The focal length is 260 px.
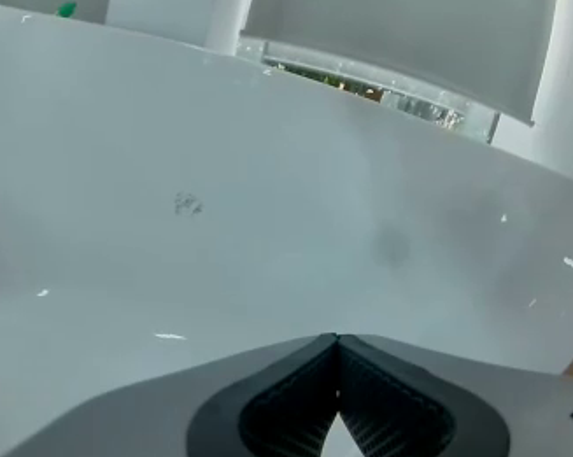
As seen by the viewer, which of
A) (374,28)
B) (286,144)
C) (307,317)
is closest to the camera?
(286,144)

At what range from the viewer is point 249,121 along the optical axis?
31.0cm

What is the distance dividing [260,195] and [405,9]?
1.620 feet

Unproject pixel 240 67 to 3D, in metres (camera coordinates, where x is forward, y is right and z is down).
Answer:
(0.292, -0.061, -0.194)

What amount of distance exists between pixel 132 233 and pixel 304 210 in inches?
9.94

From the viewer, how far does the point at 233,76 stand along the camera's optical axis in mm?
296

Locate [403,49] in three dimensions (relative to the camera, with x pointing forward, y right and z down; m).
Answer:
(0.443, 0.234, -0.374)

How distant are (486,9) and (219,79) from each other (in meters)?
0.607

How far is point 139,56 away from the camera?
30.0 cm

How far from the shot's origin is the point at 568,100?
1.175ft

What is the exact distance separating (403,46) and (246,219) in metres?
0.475

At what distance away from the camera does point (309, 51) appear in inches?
18.61

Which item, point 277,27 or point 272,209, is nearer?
point 272,209

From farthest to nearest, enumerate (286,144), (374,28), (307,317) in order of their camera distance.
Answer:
(374,28)
(307,317)
(286,144)

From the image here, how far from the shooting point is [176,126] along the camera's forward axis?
12.68 inches

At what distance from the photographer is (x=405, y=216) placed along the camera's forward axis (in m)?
0.312

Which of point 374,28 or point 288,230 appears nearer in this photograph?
point 288,230

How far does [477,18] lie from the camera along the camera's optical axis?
0.385 meters

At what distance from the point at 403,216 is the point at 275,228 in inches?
6.52

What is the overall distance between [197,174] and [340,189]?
0.186m

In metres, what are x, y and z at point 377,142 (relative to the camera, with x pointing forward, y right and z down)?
(0.294, 0.108, -0.104)

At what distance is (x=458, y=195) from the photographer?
0.287 metres

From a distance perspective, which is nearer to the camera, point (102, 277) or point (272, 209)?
point (272, 209)
